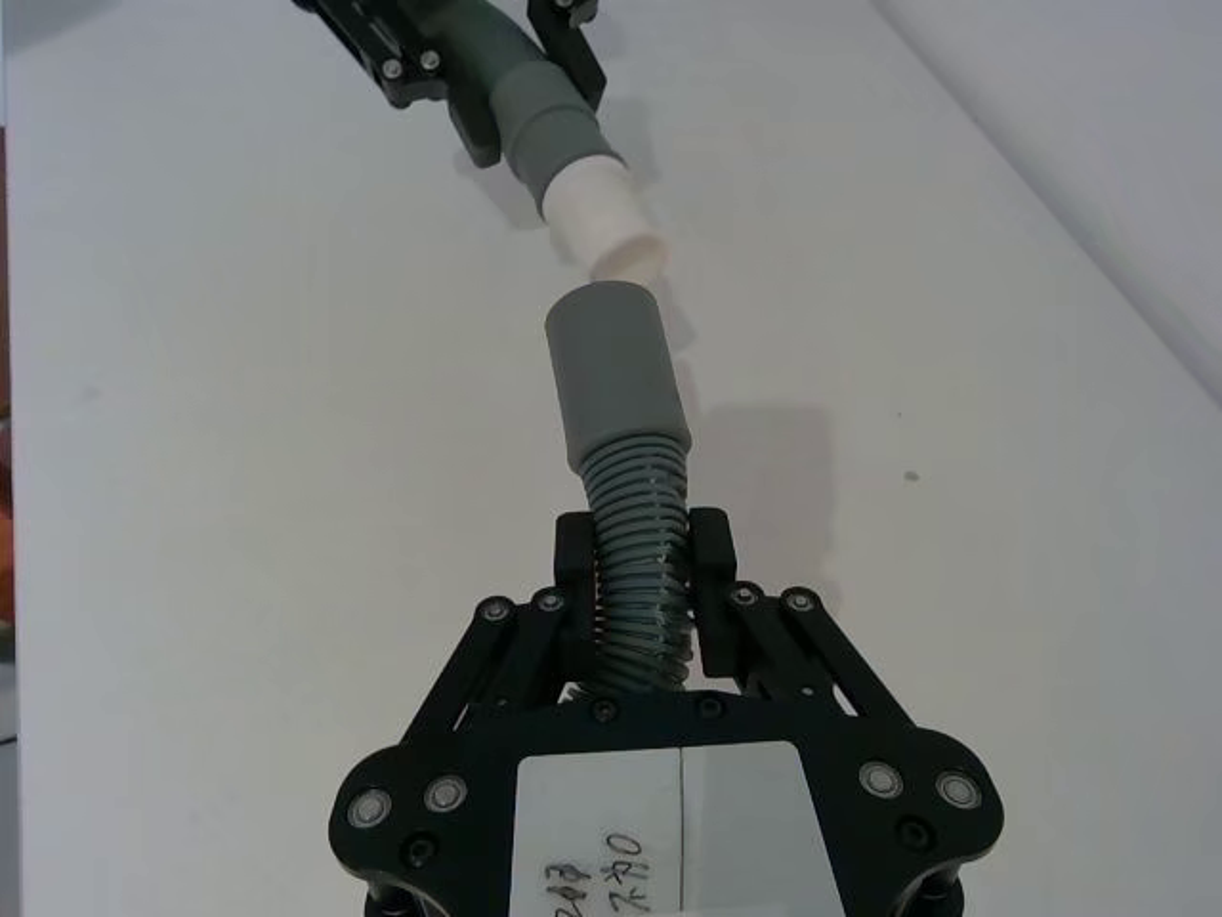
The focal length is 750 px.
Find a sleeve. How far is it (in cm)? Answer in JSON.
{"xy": [611, 373], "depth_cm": 17.2}
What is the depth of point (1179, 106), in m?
0.329
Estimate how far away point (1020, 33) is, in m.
0.380
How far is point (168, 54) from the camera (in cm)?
38.6
